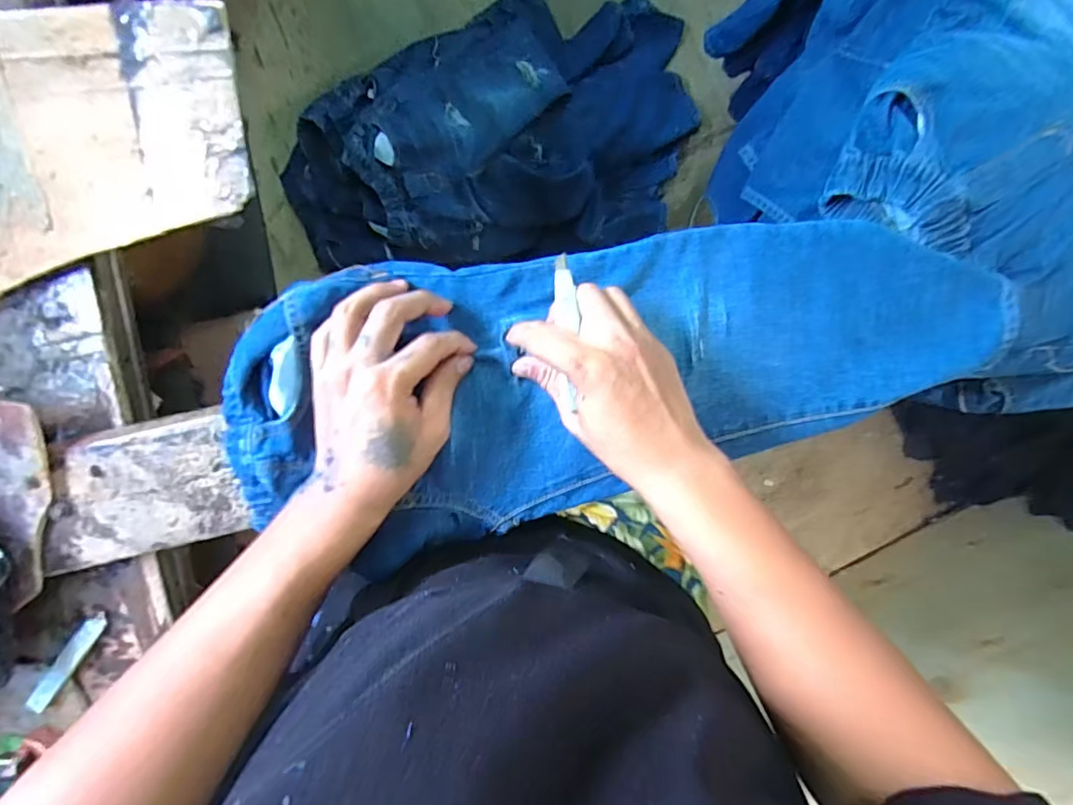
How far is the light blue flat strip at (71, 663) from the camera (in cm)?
42.9
